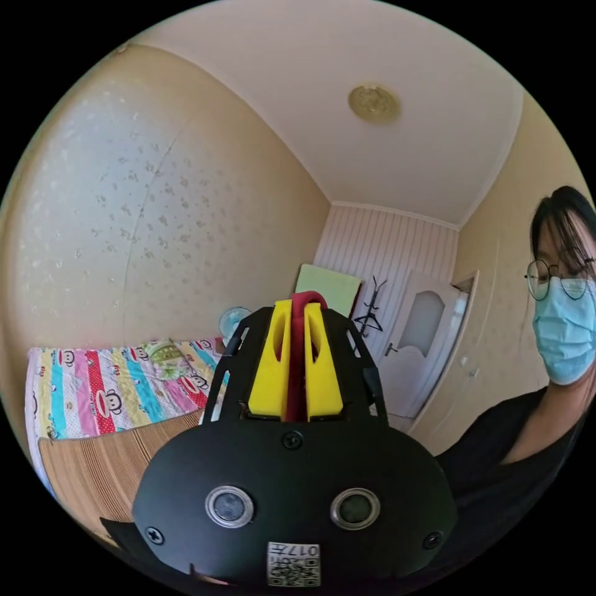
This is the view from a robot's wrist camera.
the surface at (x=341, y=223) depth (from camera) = 10.2 ft
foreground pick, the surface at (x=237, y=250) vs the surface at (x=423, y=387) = the surface at (x=237, y=250)
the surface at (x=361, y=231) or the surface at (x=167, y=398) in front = the surface at (x=167, y=398)
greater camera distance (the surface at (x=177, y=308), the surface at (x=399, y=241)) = the surface at (x=399, y=241)
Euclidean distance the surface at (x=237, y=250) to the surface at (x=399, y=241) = 8.5 ft
